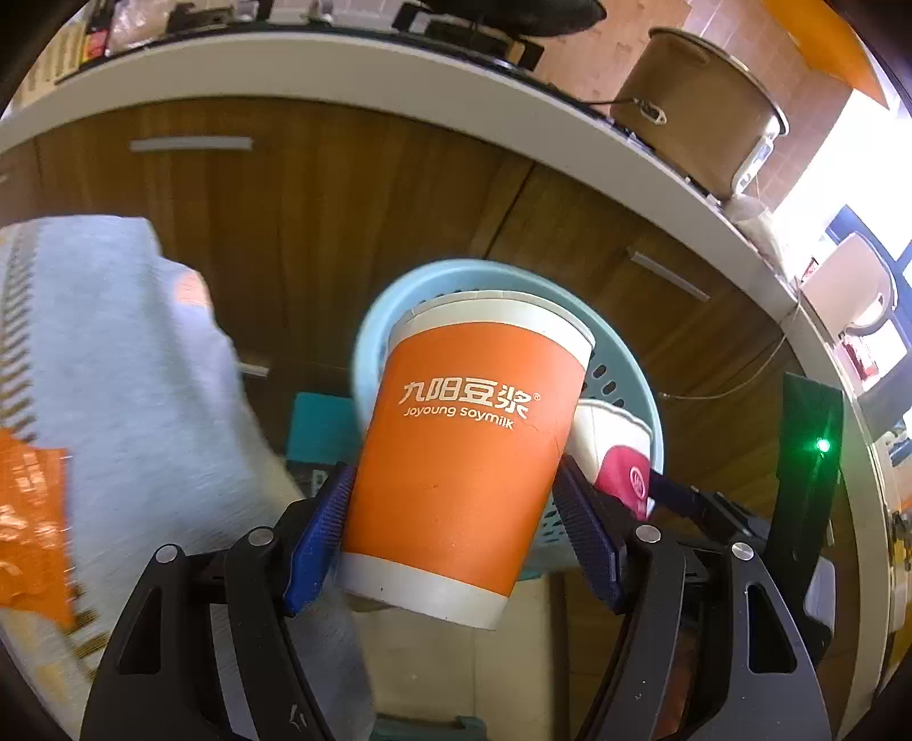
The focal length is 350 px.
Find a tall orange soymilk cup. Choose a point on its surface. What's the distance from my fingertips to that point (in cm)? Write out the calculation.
Where the fingertips would meet: pixel (456, 468), depth ≈ 13.1 cm
Tall orange soymilk cup: pixel (485, 371), depth ≈ 10.6 cm
Forward = object depth − fingertip depth = 10.6 − 13.1 = -2.5 cm
Right of the fingertips ≈ 0.9 cm
Down from the fingertips ≈ -3.6 cm
Total distance = √(forward² + right² + down²) = √((-2.5)² + 0.9² + (-3.6)²) = 4.5 cm
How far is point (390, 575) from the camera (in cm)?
8.0
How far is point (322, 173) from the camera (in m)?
0.24
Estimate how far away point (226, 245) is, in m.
0.28
